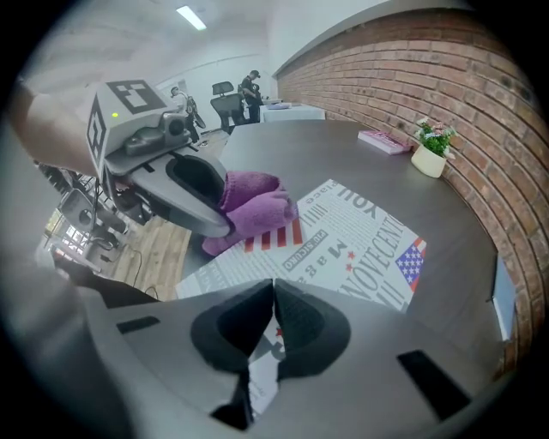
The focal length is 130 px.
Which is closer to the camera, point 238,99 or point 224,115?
point 238,99

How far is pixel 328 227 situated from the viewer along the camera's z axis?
140 mm

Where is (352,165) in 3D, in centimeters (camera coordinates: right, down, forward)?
(20.1, -13.1, 29.1)

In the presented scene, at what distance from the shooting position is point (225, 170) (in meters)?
0.15

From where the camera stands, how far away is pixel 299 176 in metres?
0.27

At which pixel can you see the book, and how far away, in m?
(384, 143), 0.346 m

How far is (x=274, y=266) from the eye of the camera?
0.12 metres

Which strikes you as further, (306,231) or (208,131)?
(208,131)

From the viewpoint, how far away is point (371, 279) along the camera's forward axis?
98 mm

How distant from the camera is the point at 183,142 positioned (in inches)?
4.67

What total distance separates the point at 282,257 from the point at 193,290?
9.4cm

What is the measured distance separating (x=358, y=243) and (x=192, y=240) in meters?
0.22

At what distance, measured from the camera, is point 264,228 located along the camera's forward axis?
0.11m

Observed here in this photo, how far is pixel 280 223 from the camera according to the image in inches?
4.19

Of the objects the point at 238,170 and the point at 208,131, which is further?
the point at 208,131

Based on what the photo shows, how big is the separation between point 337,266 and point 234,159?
14.00 inches

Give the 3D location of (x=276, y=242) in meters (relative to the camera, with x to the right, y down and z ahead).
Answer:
(0.003, 0.028, 0.134)

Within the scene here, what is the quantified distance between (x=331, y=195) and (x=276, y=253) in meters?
0.11
